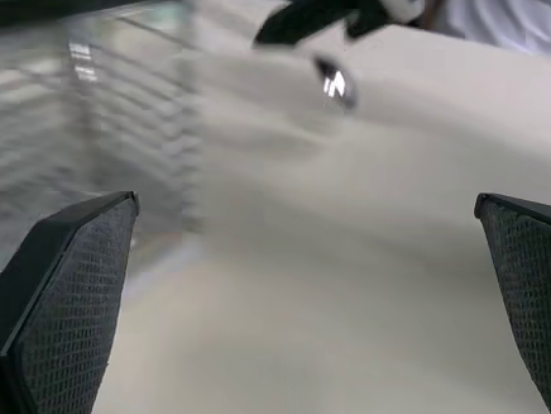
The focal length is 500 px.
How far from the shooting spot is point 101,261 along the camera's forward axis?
0.081 metres

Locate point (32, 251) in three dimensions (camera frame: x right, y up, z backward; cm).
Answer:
(-3.4, -0.6, -7.0)

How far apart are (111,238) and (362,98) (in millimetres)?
376

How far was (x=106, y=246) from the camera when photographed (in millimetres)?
84

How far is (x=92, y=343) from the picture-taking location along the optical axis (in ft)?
0.252

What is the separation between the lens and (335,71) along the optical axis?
46.4 centimetres

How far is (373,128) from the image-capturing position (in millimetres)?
395

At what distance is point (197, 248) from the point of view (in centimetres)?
26.6

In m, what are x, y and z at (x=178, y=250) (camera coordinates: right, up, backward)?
(-0.051, -0.022, -0.264)

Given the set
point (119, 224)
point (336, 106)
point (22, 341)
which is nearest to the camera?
point (22, 341)

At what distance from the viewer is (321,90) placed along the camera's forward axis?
0.436 metres

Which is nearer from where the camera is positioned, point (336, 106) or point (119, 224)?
point (119, 224)

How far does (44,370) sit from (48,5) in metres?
0.121

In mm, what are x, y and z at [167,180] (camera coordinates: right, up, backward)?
(-54, 13, -248)

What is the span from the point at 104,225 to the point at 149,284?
6.59 inches

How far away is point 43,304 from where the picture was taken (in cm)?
6.2

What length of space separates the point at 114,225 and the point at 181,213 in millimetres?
180

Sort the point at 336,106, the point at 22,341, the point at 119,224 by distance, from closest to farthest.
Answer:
1. the point at 22,341
2. the point at 119,224
3. the point at 336,106

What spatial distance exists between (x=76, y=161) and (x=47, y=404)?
161mm

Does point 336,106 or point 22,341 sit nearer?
point 22,341

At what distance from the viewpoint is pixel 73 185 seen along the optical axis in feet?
0.694

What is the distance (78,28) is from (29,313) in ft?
0.427
